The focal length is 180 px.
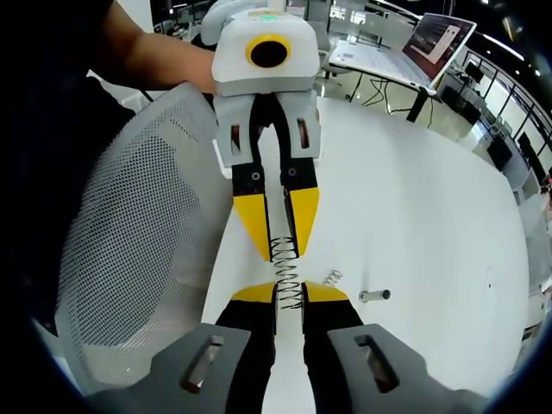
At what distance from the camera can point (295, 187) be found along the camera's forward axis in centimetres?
12.5

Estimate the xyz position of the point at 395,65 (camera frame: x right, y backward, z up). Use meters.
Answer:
(0.293, -0.311, 0.361)

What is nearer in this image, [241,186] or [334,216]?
[241,186]

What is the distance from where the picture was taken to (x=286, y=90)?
0.119 meters

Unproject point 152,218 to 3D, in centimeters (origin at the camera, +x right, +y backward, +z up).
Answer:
(-15.8, -18.0, -1.8)

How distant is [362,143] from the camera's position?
352 mm

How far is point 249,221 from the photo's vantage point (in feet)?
0.397

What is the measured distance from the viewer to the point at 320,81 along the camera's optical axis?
6.728ft

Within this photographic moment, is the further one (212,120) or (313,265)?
(212,120)

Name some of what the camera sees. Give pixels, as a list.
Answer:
- spring (288,267)

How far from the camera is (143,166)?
163 mm

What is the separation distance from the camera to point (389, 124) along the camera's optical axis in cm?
40.4

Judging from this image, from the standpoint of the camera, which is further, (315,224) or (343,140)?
(343,140)

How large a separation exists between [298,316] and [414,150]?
44.0cm

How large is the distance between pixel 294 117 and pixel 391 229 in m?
0.233

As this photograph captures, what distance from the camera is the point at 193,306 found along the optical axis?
22.9 centimetres

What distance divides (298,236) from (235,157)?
7.0 centimetres

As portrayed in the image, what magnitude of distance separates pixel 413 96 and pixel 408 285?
3594mm
